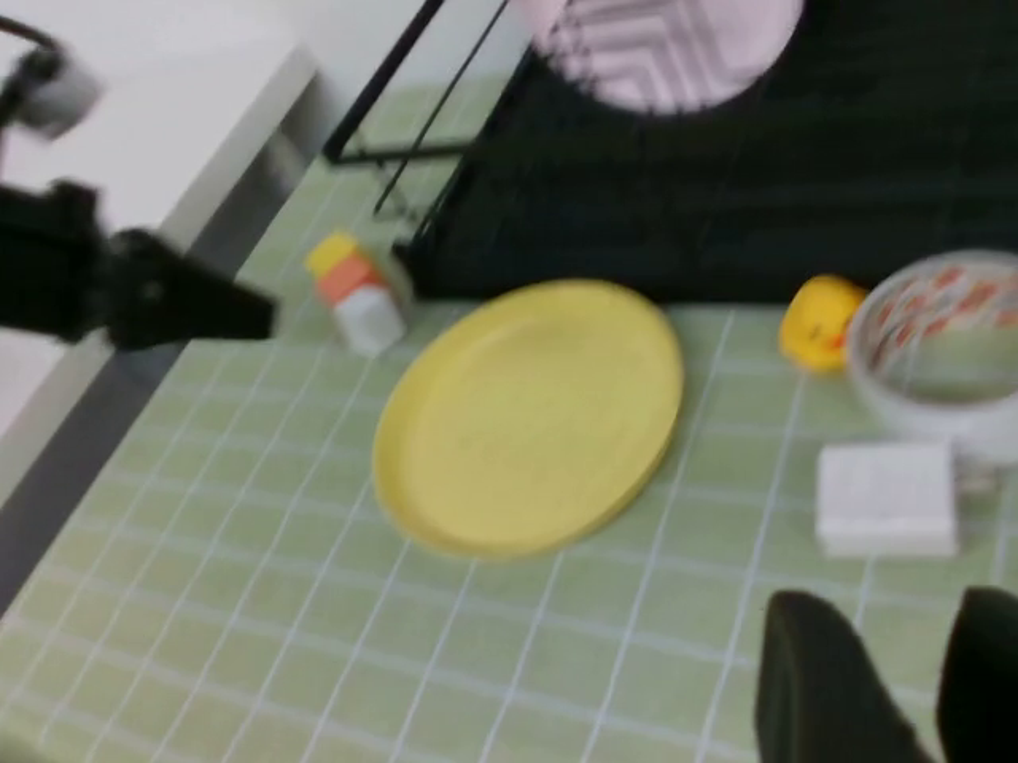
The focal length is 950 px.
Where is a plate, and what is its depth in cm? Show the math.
Position in the image: (533, 414)
Edge pixels: (390, 516), (673, 327)
Apparent span = sqrt((673 - 390)^2 + (516 - 327)^2) = 340 px
Physical span: about 18.5 cm
Distance = focal length * physical span / apparent span = 950 * 18.5 / 340 = 51.7 cm
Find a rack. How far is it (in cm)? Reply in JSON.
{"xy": [765, 191], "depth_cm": 52.0}
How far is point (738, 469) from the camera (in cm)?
44.5
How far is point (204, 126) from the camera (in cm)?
91.8
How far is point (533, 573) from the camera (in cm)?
46.6
